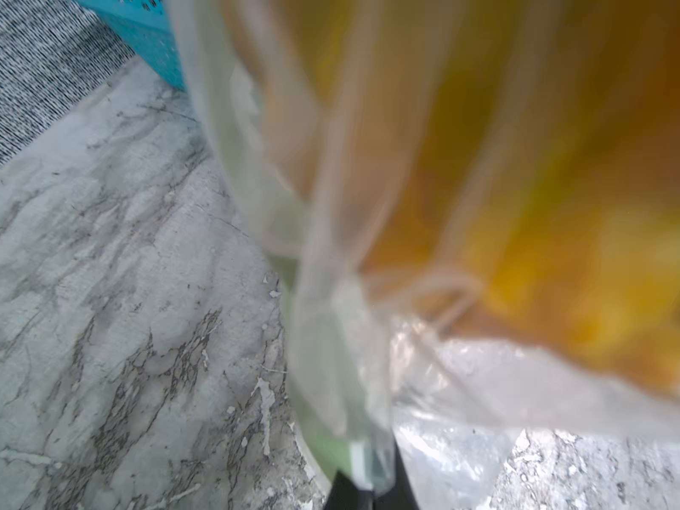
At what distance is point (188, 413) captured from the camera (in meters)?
0.21

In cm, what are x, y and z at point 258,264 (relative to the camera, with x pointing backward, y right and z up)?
(-25.7, -7.0, -0.8)

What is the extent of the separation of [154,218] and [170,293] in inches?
3.04

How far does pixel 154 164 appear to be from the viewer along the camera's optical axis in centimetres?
31.6

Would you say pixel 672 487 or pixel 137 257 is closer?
pixel 672 487

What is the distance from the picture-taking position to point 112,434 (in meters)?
0.21

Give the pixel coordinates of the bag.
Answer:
[347,354]

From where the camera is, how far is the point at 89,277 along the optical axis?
0.871ft

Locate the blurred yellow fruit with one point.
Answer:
[567,221]

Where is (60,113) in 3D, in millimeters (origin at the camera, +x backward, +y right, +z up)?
(-367, -321, 153)

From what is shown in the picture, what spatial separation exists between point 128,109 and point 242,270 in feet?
0.85

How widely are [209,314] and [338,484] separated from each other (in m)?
0.21

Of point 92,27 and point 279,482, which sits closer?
point 279,482

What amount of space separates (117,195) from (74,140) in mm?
103

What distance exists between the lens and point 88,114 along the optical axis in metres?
0.36

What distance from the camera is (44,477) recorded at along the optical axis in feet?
0.67

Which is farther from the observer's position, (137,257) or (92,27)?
(92,27)

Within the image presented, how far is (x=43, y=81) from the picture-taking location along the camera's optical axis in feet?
1.23

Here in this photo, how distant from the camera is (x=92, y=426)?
0.705 feet
